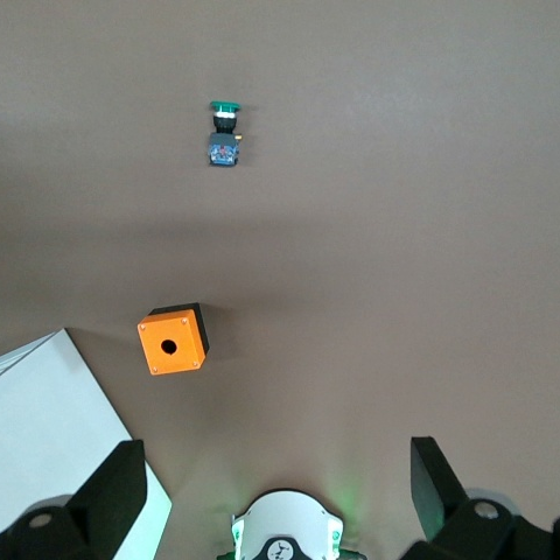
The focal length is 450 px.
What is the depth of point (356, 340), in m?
0.681
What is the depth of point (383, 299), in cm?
66.2
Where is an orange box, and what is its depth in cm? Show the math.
Pixel: (172, 333)
Edges: (143, 347), (204, 332)
Size in the image = √((204 - 143)² + (347 - 332)²) = 63 px
Physical size ≈ 8.5 cm
Distance = focal length × physical size / size in the image = 450 × 8.5 / 63 = 60.7 cm
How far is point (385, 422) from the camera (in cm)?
72.2
